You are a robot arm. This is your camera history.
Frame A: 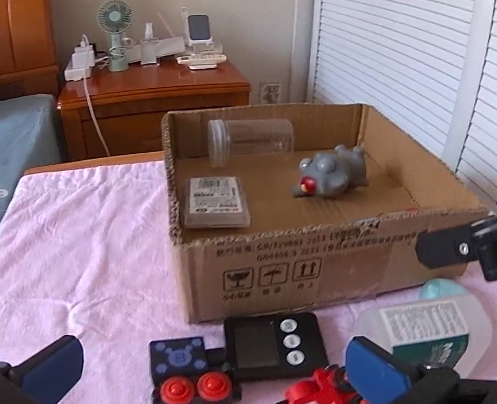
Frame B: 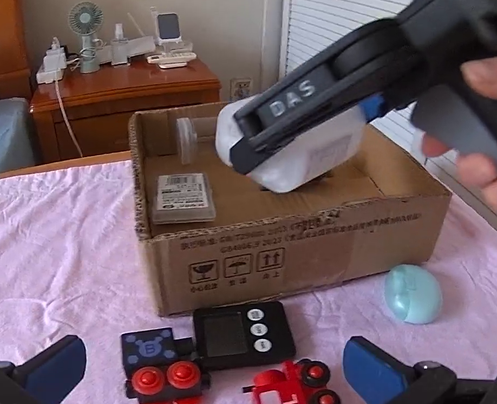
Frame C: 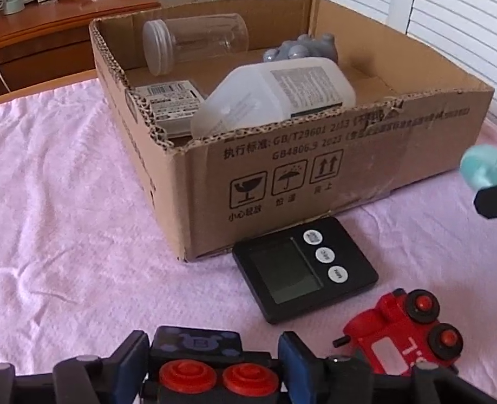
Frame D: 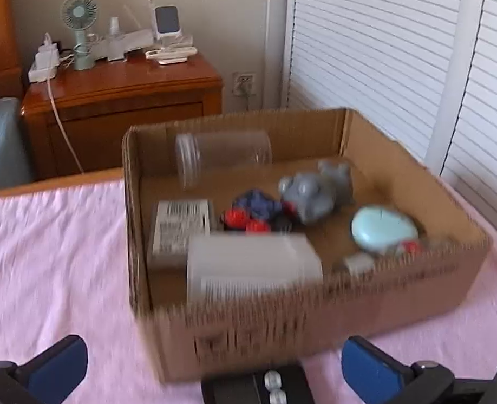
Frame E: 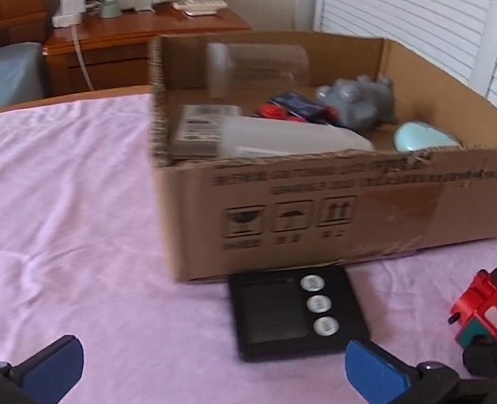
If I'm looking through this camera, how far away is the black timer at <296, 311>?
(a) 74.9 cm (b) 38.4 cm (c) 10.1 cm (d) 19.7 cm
d
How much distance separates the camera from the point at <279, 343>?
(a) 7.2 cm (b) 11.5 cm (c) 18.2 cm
c
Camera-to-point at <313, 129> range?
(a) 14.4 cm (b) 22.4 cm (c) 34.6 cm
b
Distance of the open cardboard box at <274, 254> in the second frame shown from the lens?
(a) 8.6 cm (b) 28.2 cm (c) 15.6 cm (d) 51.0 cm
b
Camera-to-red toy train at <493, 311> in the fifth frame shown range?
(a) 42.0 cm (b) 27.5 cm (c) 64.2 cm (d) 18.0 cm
d
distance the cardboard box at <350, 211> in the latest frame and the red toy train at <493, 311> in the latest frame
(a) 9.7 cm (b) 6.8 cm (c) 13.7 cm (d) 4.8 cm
a
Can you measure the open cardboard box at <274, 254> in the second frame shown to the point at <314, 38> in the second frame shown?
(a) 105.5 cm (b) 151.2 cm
a
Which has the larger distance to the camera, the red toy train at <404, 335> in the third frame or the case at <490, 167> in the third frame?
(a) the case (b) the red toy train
a
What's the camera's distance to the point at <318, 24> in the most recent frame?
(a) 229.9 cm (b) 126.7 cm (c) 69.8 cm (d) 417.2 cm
b
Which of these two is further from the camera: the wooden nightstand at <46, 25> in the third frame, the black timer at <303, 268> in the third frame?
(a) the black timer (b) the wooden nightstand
b
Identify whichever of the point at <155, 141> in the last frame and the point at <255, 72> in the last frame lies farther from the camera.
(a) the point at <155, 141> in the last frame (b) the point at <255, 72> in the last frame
b
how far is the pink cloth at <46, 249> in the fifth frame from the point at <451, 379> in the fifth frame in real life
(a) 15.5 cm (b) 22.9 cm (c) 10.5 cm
b
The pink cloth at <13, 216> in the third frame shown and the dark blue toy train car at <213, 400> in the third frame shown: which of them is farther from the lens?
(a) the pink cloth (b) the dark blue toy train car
a
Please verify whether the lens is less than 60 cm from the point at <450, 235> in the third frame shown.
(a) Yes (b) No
a
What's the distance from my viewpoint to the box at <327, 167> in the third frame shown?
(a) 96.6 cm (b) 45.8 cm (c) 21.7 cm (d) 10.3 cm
c
